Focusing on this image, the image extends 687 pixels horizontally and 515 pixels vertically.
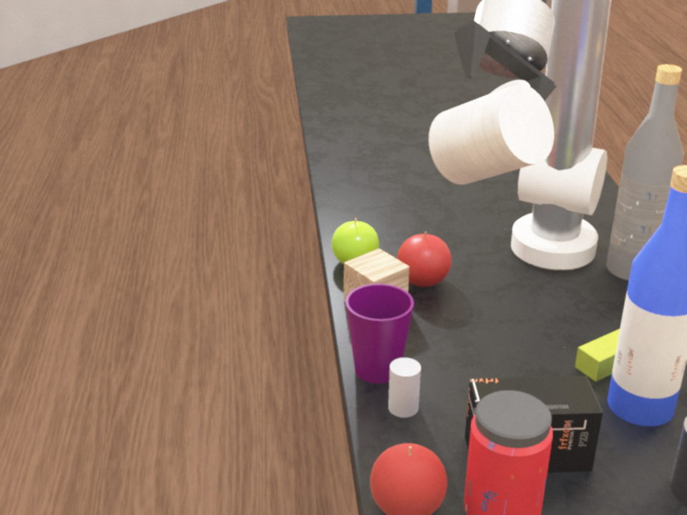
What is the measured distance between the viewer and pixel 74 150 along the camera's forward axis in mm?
3347

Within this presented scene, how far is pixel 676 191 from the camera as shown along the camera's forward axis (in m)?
0.98

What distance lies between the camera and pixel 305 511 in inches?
73.86

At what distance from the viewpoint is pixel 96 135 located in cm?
346.1

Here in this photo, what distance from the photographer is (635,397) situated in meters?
1.08

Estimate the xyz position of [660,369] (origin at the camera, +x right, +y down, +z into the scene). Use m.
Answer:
(0.347, 0.123, 1.055)

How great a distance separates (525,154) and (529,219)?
0.55 meters

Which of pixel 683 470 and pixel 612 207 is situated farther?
pixel 612 207

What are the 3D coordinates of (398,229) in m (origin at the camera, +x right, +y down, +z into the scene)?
(0.086, -0.044, 1.495)

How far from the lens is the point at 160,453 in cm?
201.6

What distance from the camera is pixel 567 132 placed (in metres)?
1.30

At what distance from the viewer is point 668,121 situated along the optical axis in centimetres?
126.6

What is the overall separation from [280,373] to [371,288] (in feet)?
3.71

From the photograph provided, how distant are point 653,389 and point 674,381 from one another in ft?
0.08

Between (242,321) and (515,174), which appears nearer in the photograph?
(515,174)

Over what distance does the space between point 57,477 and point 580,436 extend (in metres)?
1.29

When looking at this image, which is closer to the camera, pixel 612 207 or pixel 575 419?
pixel 575 419

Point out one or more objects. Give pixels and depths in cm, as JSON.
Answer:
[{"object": "cup", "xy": [378, 334], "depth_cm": 111.3}, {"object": "bottle", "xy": [646, 175], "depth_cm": 128.6}]
